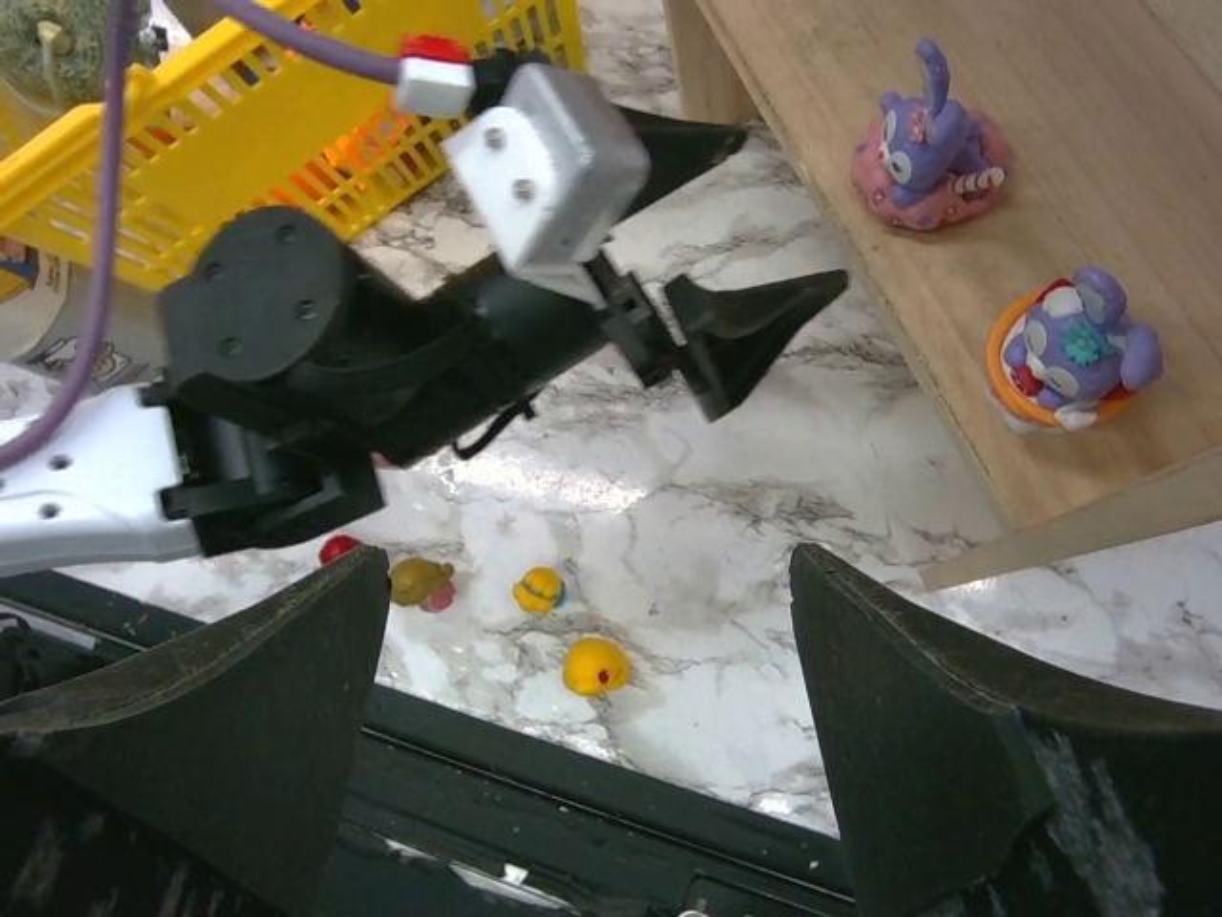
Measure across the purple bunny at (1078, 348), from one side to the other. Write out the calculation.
Physical size ≈ 3.6 cm
Edges: (1041, 301), (1110, 390)
Apparent size = √((1110 - 1041)² + (390 - 301)²) = 113 px
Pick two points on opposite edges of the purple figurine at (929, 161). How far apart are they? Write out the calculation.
Physical size ≈ 6.3 cm
Edges: (882, 97), (969, 216)
Apparent size = √((969 - 882)² + (216 - 97)²) = 147 px
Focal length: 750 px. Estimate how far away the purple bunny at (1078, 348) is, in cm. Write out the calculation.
Distance = focal length · physical size / apparent size = 750 · 3.6 / 113 = 23.9 cm
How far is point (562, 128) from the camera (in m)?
0.197
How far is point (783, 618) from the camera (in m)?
0.518
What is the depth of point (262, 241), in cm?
22.8
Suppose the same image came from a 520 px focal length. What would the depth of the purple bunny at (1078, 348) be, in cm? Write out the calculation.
Distance = focal length · physical size / apparent size = 520 · 3.6 / 113 = 16.6 cm
